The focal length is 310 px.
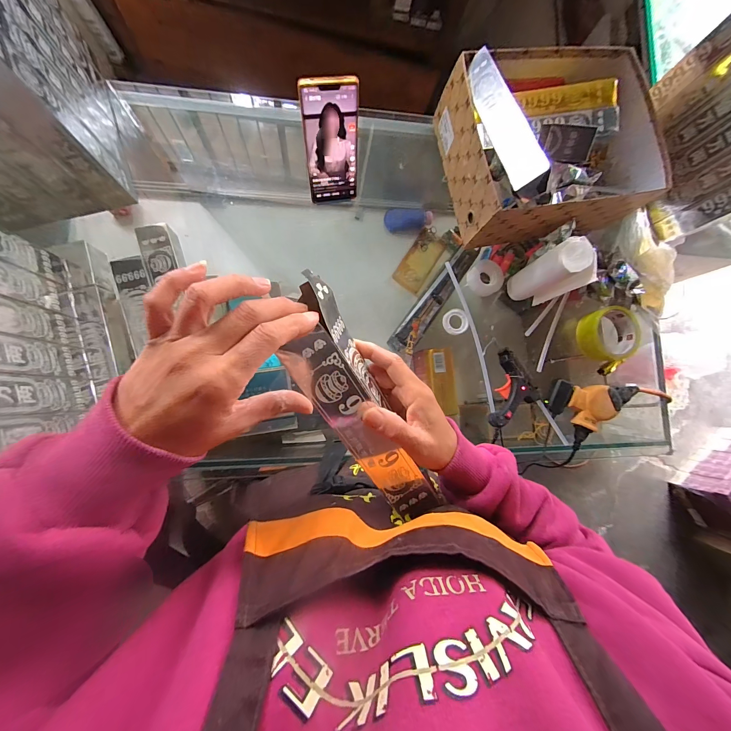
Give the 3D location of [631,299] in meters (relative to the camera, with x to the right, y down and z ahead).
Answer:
(0.471, -0.118, 0.552)

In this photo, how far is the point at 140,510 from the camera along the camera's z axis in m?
0.208

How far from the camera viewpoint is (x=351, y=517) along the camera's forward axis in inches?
10.46

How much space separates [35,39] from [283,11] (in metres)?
1.125

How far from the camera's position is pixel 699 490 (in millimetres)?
1343

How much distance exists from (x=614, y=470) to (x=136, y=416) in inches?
72.50

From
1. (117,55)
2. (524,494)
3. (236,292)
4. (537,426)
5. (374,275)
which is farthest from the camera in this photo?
(117,55)

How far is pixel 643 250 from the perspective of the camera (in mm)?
541

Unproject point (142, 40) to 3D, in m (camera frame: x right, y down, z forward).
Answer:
(-0.765, -1.111, 1.067)

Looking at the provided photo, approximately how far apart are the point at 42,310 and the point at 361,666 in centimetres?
46.8

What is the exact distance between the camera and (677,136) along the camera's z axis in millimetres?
502

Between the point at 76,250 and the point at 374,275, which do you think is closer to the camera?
the point at 76,250

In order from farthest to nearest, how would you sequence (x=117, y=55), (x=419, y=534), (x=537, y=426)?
(x=117, y=55) > (x=537, y=426) > (x=419, y=534)

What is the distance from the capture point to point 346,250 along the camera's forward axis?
2.511 feet

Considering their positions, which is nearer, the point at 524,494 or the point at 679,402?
the point at 524,494

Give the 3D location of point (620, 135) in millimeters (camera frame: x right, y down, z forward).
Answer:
(423, -382, 518)

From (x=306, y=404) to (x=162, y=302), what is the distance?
112mm

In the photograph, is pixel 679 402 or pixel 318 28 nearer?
pixel 318 28

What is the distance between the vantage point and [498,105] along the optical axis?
1.337ft

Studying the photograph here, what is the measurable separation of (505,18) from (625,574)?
5.229 ft

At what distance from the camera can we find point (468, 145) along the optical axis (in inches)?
17.72

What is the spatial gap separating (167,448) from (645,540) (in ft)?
6.516

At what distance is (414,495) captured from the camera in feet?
0.993
